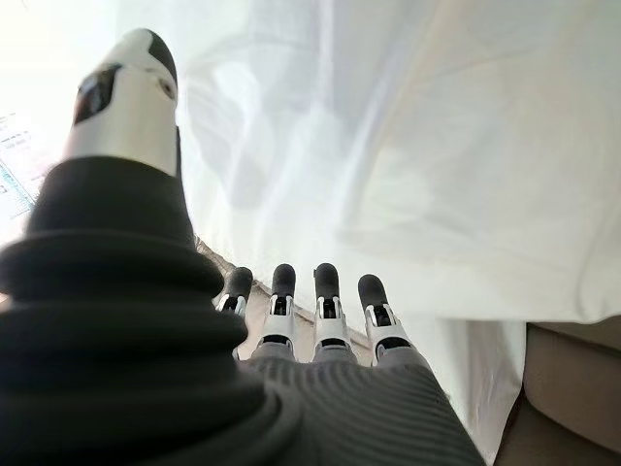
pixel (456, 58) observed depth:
127 mm
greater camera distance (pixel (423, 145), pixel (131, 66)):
Pixel (423, 145)
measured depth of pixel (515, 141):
134 mm
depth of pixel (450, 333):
375 mm
